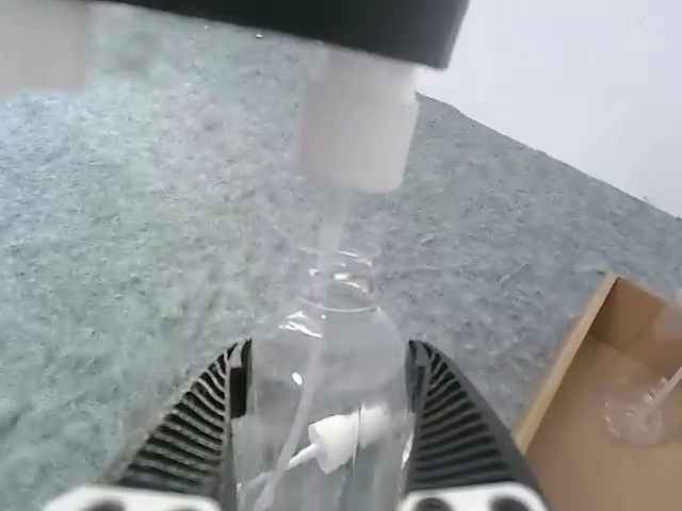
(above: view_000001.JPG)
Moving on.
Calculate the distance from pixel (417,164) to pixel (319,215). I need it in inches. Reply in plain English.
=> Around 4.6 inches, point to point.
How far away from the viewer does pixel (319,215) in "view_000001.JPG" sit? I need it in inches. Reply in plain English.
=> 14.2 inches, roughly.
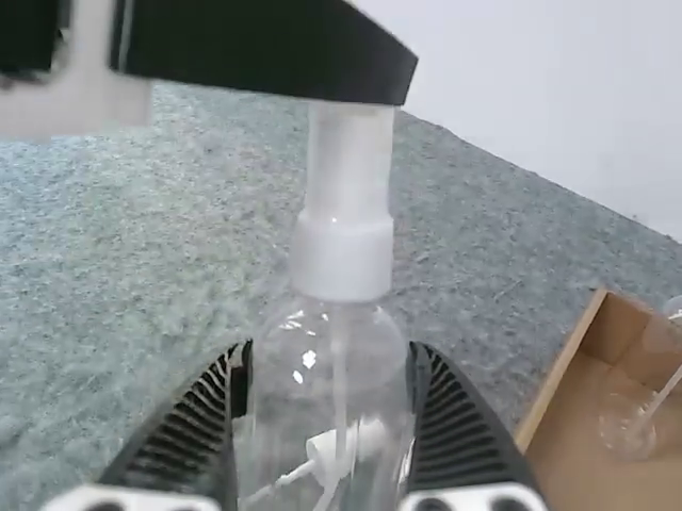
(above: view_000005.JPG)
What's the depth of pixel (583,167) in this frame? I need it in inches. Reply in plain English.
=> Around 17.3 inches.
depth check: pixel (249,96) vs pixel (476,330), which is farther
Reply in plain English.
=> Pixel (249,96), I'd say.
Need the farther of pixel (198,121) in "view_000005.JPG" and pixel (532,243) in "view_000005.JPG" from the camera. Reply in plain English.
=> The farther one is pixel (198,121) in "view_000005.JPG".
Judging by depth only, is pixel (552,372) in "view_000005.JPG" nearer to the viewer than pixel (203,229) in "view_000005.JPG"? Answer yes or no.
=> Yes.
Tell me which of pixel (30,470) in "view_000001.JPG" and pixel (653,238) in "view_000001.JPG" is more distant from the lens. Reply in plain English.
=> It would be pixel (653,238) in "view_000001.JPG".
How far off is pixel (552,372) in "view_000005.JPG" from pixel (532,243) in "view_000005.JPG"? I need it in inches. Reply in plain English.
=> Around 7.0 inches.
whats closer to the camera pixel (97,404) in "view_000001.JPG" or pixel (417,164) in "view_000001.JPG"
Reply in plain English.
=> Pixel (97,404) in "view_000001.JPG" is in front.
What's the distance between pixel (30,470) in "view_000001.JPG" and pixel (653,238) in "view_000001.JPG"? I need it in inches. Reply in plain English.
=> My estimate is 17.2 inches.
